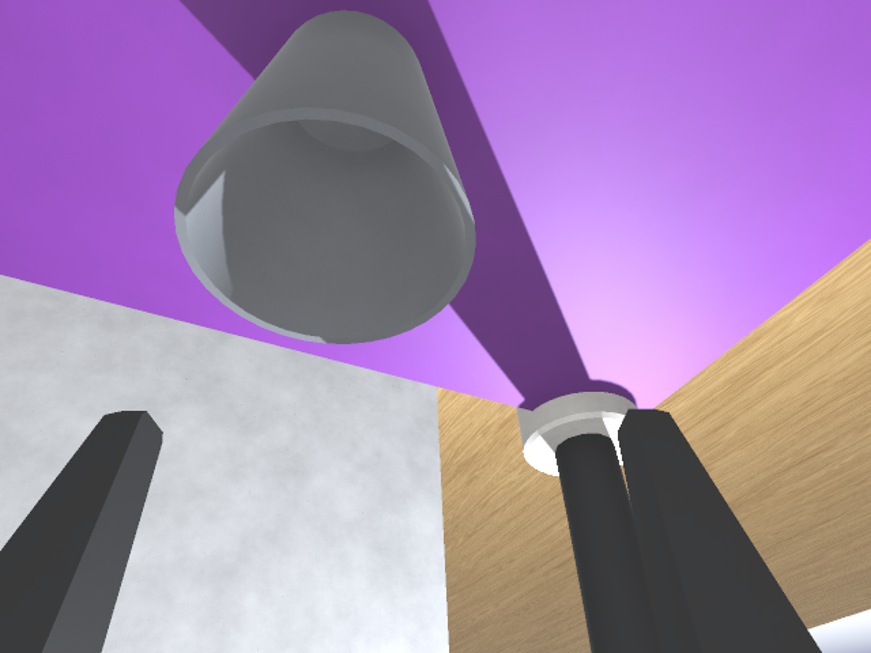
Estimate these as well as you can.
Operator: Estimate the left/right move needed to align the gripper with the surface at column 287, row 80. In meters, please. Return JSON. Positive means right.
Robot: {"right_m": -0.029}
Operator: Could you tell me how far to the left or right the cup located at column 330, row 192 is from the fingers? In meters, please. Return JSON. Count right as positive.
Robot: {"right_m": -0.033}
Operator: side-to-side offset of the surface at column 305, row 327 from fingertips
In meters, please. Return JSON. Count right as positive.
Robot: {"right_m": -0.034}
